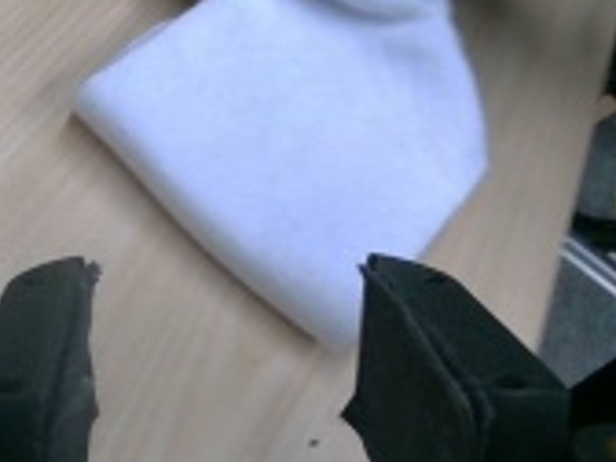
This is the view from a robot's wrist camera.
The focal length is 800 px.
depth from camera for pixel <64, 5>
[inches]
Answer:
I'd estimate 8in.
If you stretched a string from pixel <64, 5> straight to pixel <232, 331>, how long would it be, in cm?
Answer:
9cm
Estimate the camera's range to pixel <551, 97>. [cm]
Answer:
It's 29cm away.
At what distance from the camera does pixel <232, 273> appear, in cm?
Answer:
Looks like 19cm.
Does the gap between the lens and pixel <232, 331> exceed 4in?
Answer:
yes
